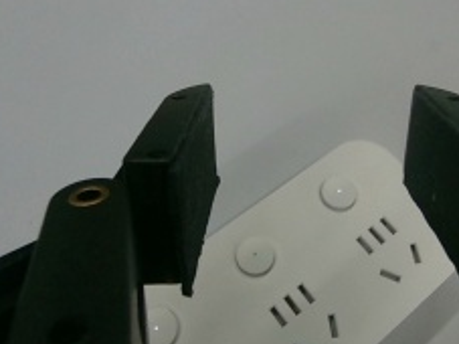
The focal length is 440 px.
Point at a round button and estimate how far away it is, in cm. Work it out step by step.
Position in the image: (255, 251)
Opposite edges: (254, 239), (254, 276)
Apparent size = 276 - 239 = 37 px
True size ~ 1.3 cm
Depth = focal length * true size / apparent size = 440 * 1.3 / 37 = 15.5 cm
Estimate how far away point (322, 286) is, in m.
0.16
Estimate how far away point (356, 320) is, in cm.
15.4
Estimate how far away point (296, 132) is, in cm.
23.0
